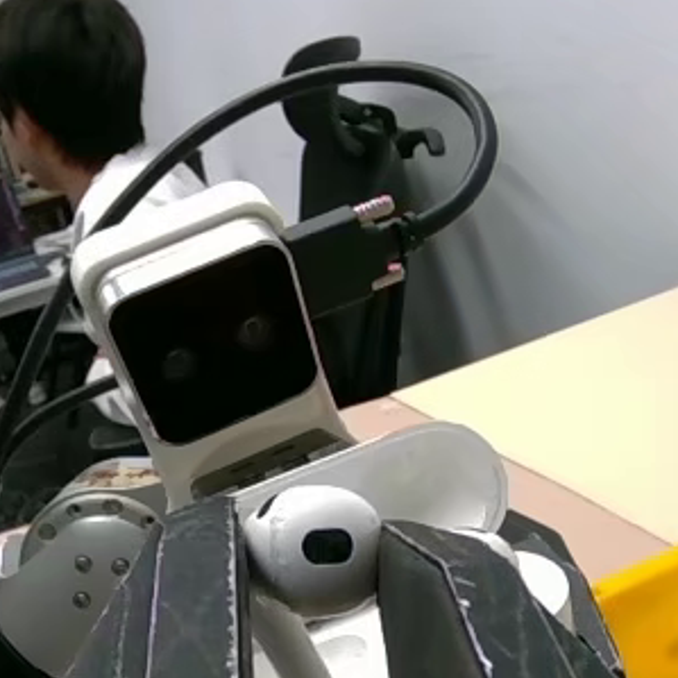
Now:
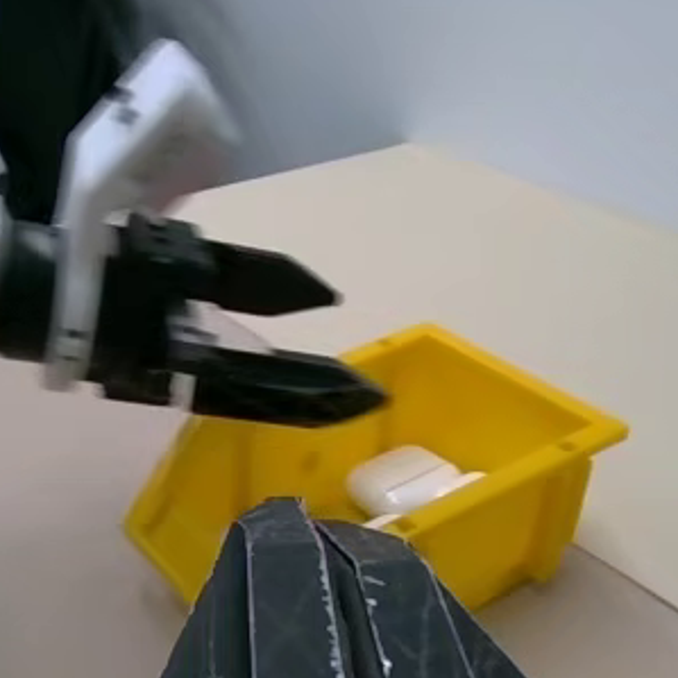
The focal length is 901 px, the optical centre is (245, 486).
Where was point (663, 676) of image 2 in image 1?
out of view
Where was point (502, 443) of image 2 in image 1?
out of view
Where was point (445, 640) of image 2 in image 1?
on the gripper
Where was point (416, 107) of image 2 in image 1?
out of view
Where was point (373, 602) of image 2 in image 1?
on the gripper
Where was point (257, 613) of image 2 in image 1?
on the gripper
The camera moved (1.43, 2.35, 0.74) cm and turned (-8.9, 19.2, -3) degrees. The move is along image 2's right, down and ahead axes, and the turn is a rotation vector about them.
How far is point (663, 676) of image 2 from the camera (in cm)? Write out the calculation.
In image 1: out of view, so can't triangulate
Estimated depth: about 35.5 cm
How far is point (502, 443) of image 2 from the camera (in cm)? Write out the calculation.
In image 1: out of view, so can't triangulate
Estimated depth: about 40.6 cm
